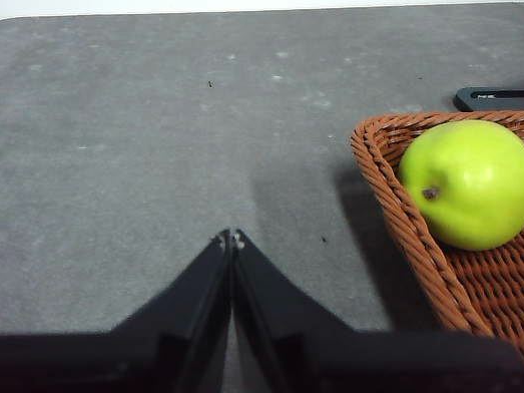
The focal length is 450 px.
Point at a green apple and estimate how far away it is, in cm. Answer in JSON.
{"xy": [471, 177], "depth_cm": 23.0}
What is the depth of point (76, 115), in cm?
44.6
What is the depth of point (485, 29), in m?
0.65
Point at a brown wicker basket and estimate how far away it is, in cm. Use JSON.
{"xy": [487, 292], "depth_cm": 24.5}
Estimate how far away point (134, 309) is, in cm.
25.4
